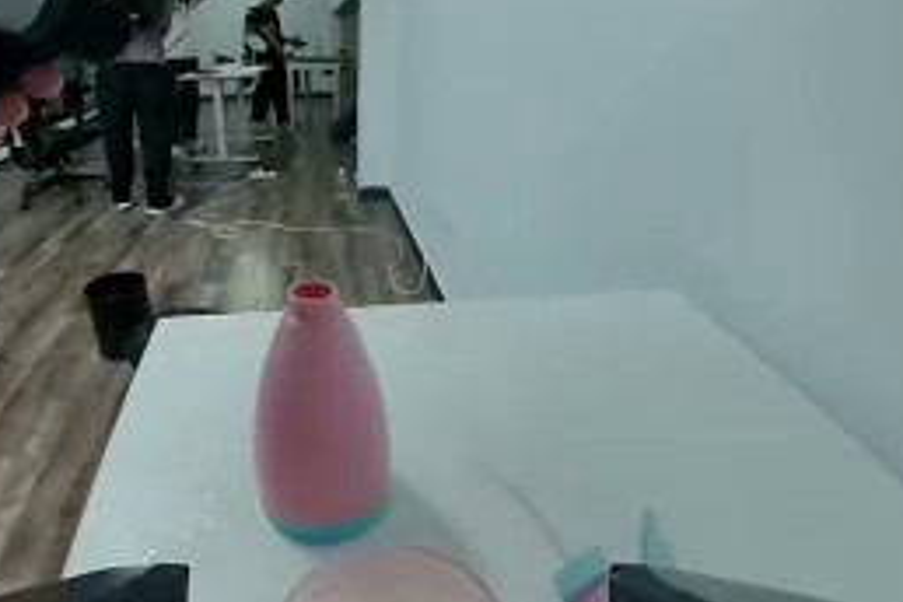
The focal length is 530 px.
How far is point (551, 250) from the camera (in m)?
1.114
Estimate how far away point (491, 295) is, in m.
1.529
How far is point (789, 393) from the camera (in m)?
0.434
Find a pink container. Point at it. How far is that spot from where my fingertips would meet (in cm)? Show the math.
Where the fingertips would meet: pixel (350, 559), depth: about 10.7 cm
Pink container: pixel (316, 418), depth: about 27.1 cm
Forward = object depth - fingertip depth = 27.1 - 10.7 = 16.4 cm
Right of the fingertips: about -2.8 cm
Down from the fingertips: about 0.3 cm
Total distance = sqrt(forward^2 + right^2 + down^2) = sqrt(16.4^2 + (-2.8)^2 + 0.3^2) = 16.6 cm
